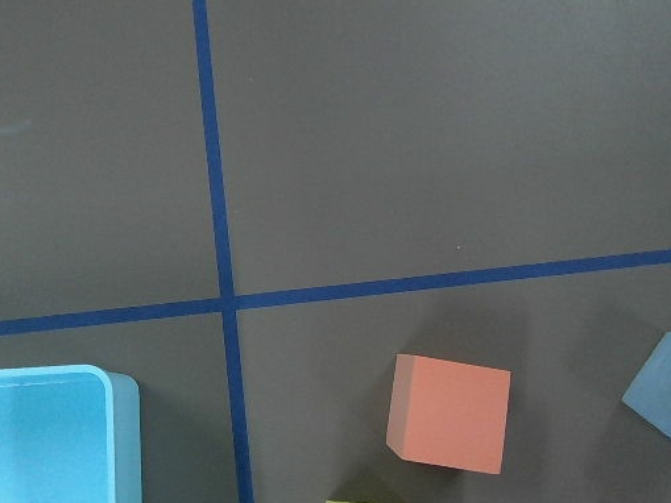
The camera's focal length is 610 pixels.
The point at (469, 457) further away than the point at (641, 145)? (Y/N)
N

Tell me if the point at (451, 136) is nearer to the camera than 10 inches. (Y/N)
N

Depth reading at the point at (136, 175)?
17.1 inches

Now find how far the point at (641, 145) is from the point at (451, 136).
5.7 inches

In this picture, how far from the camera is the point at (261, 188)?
17.4 inches

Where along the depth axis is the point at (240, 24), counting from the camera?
18.0 inches

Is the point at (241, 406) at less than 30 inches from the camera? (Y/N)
Y

